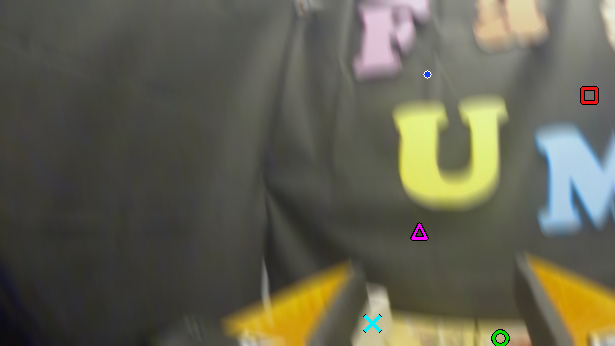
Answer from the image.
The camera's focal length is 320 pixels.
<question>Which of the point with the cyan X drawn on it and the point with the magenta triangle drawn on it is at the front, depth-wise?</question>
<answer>point with the cyan X drawn on it</answer>
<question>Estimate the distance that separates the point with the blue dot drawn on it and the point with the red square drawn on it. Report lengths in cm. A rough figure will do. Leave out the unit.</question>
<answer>57</answer>
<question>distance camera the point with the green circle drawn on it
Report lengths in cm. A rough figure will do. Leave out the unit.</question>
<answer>64</answer>
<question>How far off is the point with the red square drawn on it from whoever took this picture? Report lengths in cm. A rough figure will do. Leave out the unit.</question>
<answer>62</answer>
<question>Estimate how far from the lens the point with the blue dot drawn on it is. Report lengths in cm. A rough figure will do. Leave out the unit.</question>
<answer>98</answer>
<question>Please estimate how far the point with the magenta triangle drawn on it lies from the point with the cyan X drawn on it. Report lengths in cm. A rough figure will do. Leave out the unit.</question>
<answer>37</answer>
